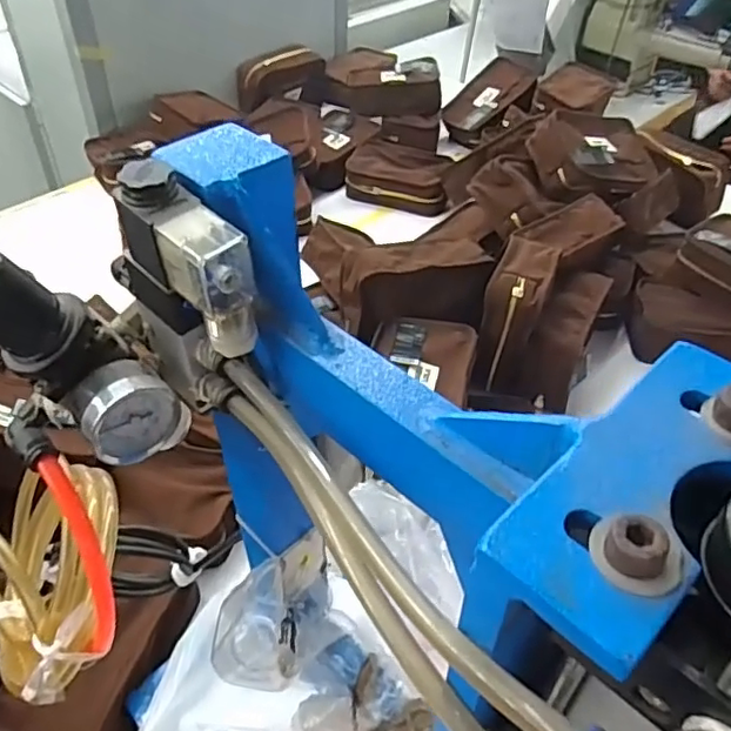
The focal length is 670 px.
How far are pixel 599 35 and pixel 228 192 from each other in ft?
5.344

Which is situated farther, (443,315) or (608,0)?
(608,0)

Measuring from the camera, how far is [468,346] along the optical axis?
788 millimetres

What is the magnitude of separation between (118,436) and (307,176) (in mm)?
937

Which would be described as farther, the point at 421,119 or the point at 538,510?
the point at 421,119

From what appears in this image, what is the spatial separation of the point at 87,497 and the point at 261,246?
0.210 m

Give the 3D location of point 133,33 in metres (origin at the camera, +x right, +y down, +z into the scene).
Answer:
(-0.395, -0.565, 1.136)

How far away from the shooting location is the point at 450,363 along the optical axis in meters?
0.773

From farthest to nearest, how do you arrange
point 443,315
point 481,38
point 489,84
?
point 481,38 → point 489,84 → point 443,315

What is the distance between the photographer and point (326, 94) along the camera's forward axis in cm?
139.6

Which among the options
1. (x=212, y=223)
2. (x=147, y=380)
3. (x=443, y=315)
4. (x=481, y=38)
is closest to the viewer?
(x=212, y=223)

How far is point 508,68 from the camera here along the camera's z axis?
4.308 feet

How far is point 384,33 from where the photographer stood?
1839 mm

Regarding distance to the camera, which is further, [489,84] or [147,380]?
[489,84]

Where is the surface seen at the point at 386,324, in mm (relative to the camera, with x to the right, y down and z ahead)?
(25, -50, 827)

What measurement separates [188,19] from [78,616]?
1141mm

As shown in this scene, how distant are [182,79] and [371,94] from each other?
35.9 centimetres

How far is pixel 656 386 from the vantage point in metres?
0.189

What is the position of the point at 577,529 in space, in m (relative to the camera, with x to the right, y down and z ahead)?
(0.049, 0.038, 0.155)

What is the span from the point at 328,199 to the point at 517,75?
45.5 cm

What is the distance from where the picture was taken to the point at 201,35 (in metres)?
1.218

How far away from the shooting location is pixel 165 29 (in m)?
1.170

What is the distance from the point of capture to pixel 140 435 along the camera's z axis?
29.9cm
